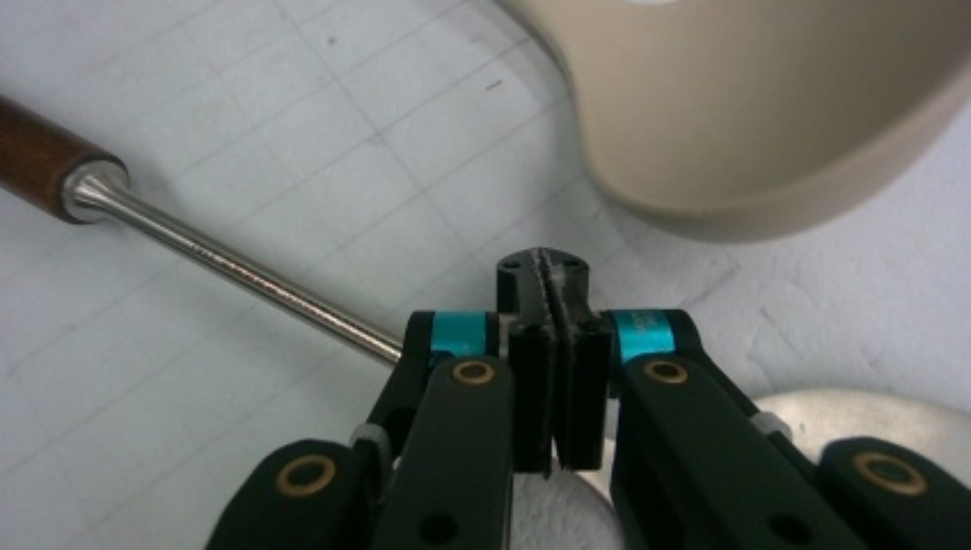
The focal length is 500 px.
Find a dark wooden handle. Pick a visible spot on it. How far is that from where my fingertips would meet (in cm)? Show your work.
Where the fingertips would meet: pixel (525, 303), depth ≈ 11.2 cm
Dark wooden handle: pixel (42, 152), depth ≈ 10.9 cm
Forward = object depth - fingertip depth = 10.9 - 11.2 = -0.3 cm
Right of the fingertips ≈ -10.6 cm
Down from the fingertips ≈ -3.3 cm
Straight-line distance = √(forward² + right² + down²) = √((-0.3)² + (-10.6)² + (-3.3)²) = 11.1 cm
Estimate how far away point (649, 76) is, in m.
0.11
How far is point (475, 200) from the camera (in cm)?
11.9
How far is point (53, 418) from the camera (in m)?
0.11
